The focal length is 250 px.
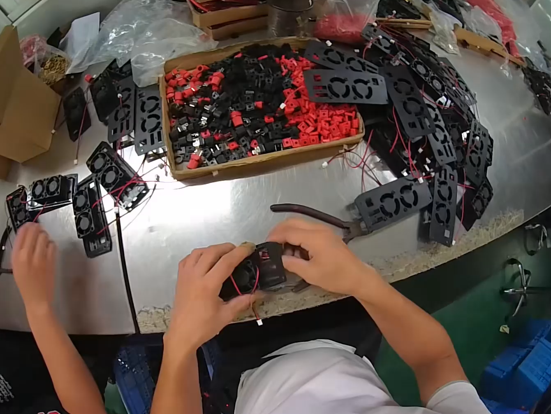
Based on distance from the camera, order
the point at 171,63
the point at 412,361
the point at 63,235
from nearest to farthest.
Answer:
the point at 412,361 → the point at 63,235 → the point at 171,63

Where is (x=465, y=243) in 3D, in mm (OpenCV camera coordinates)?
(370, 61, 383)

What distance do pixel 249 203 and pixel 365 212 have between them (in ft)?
0.573

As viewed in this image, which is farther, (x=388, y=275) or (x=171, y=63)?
(x=171, y=63)

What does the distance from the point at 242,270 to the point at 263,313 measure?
0.276 feet

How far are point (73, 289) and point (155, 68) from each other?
0.422m

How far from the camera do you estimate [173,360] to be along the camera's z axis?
9.99 inches

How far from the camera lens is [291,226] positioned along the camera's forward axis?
31.5 cm

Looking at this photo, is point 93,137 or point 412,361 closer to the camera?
point 412,361

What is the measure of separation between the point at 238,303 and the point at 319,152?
0.817 feet

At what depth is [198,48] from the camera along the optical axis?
389 mm

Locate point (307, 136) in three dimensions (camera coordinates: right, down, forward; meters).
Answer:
(0.049, -0.107, 0.375)

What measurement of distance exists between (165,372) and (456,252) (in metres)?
0.522

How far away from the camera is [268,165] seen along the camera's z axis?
370 millimetres

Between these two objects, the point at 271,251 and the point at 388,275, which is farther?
the point at 388,275

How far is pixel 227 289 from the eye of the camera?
1.004ft

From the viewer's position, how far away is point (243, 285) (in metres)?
0.308

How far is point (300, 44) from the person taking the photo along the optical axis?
432 millimetres

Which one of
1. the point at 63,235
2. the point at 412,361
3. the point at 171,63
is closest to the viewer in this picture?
the point at 412,361

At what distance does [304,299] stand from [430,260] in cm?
23.6

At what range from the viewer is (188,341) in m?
0.255

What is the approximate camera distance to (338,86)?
0.353 m

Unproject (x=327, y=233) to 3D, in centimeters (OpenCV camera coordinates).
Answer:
(6.2, 3.1, 29.3)
